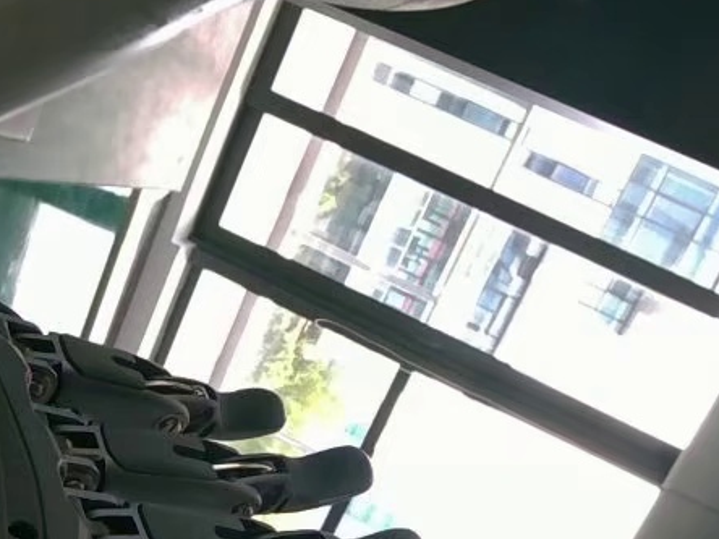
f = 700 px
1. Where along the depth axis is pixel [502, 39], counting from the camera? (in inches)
14.1in.
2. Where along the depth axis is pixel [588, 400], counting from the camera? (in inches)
94.7in.
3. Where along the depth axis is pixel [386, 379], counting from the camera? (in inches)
100.0in.
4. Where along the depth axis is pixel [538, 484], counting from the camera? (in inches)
95.1in.
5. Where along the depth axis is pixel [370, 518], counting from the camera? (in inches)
101.3in.
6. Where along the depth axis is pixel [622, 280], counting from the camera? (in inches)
93.7in.
